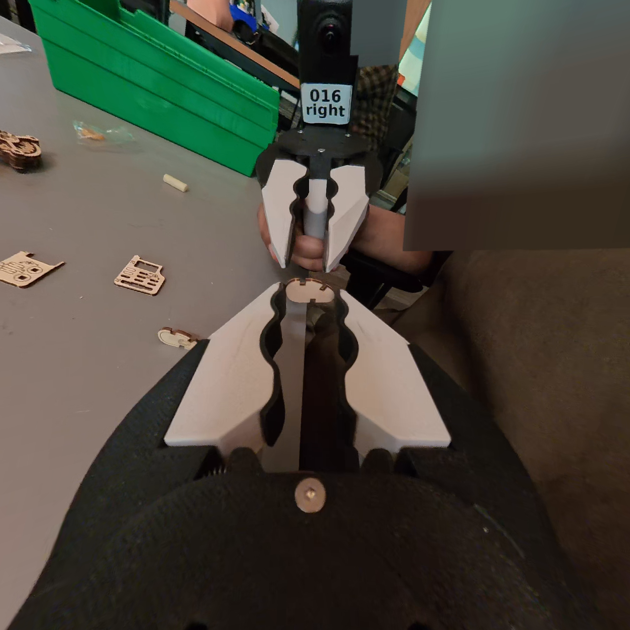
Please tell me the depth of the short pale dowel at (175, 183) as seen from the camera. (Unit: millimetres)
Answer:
313
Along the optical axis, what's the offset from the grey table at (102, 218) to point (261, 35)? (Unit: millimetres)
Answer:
938
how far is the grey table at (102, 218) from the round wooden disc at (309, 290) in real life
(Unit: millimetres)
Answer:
218
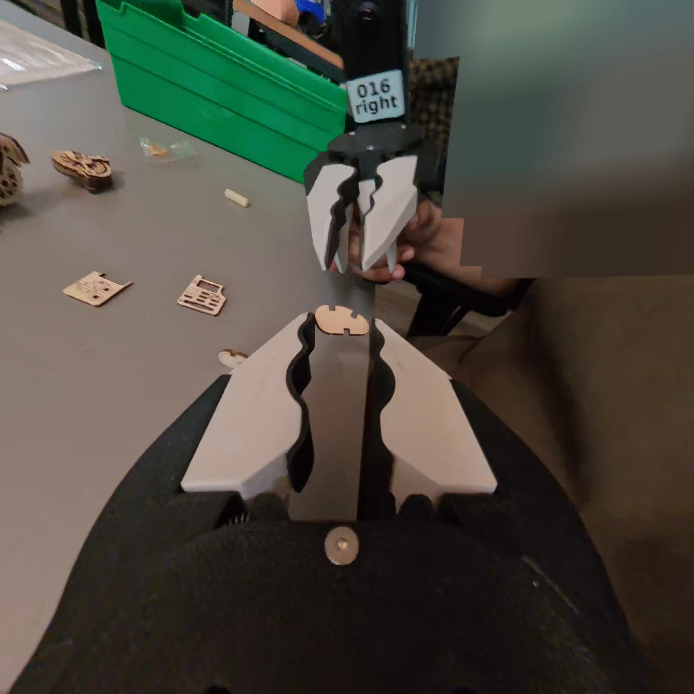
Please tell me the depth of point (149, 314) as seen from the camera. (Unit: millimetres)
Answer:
201
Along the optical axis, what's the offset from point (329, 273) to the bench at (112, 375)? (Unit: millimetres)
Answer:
-150
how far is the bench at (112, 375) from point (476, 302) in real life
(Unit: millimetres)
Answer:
381
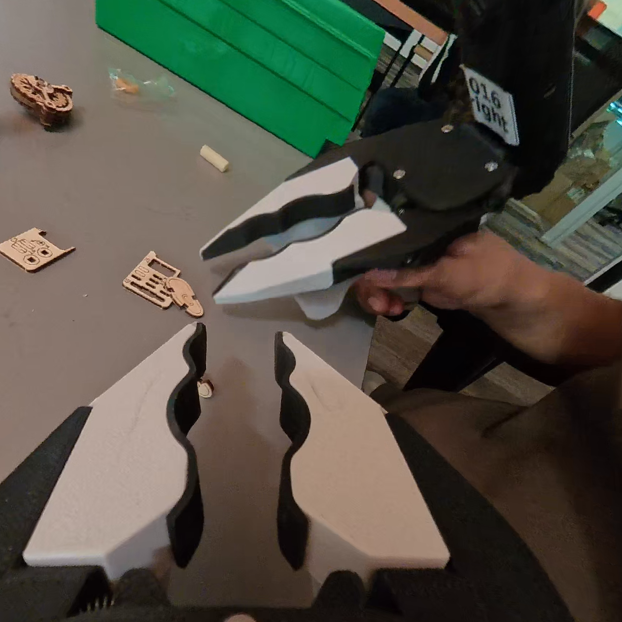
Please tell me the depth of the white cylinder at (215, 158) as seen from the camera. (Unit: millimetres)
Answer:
351
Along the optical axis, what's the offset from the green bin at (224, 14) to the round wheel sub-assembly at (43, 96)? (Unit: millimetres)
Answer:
-137
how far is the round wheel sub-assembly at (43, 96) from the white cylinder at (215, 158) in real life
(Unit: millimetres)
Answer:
130
